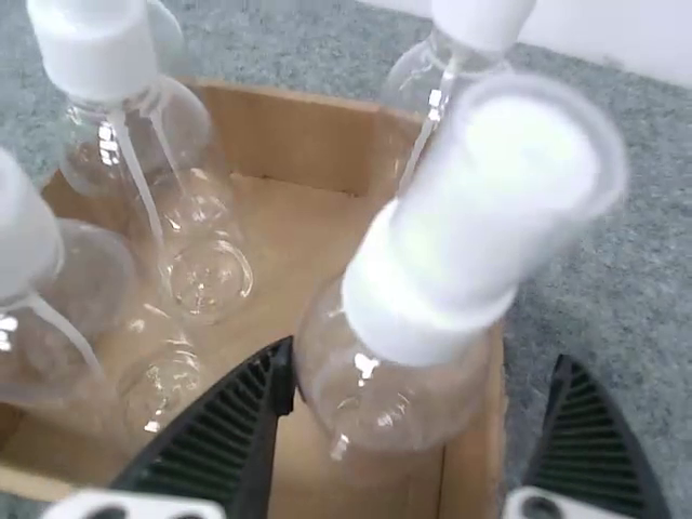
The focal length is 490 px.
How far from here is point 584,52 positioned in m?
0.361

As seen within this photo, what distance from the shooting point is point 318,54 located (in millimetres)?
366

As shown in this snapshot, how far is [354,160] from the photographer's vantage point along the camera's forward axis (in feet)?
0.849

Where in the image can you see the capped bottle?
[400, 390]

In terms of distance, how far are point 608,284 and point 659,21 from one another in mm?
198

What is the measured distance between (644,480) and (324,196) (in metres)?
0.220

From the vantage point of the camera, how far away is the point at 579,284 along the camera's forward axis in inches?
10.48

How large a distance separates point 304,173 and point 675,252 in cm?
21.5

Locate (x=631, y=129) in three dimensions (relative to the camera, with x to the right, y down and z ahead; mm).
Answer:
(186, -88, 329)

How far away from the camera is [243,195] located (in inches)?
10.90

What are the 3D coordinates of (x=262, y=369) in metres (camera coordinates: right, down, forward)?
(-0.022, 0.025, 0.115)

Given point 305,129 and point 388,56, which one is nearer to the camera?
point 305,129

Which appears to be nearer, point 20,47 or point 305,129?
point 305,129

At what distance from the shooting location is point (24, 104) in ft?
1.034

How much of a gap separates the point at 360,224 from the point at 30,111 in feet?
0.748

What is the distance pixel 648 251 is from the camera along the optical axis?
0.277 meters

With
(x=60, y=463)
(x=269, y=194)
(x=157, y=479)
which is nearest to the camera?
(x=157, y=479)

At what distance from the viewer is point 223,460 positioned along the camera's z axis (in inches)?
3.50
